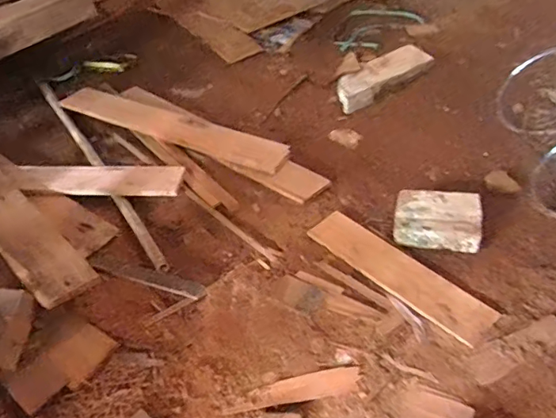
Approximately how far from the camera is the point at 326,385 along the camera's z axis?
0.853 metres

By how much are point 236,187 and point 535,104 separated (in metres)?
0.941

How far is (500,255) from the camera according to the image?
1.049 meters

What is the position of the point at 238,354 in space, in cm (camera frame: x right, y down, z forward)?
(-7.6, 27.5, 90.5)

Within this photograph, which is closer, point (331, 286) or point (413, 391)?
point (413, 391)

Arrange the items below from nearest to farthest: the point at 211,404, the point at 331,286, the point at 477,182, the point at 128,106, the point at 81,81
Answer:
the point at 211,404 → the point at 331,286 → the point at 477,182 → the point at 128,106 → the point at 81,81

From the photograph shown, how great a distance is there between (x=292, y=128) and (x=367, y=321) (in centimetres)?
71.8

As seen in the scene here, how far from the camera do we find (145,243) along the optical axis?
3.522 feet

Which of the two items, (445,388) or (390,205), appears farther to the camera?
(390,205)

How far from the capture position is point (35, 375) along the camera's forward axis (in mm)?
847

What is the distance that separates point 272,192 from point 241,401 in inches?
20.80

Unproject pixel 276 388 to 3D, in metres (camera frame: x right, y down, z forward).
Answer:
(-0.002, 0.320, 0.852)

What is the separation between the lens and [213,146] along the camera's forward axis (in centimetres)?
131.0

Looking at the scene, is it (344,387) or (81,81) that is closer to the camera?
(344,387)

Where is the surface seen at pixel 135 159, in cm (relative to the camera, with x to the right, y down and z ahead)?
(-39.1, -13.7, 132.5)

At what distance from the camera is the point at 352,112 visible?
152.0 cm

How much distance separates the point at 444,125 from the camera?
1.411 m

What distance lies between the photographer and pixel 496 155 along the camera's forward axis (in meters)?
1.315

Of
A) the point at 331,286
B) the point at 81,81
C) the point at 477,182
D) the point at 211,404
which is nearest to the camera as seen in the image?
the point at 211,404

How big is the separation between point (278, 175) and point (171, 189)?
26.8cm

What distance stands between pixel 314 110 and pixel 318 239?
0.497 metres

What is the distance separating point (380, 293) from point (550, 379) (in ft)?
1.059

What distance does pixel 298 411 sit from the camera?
82.2cm
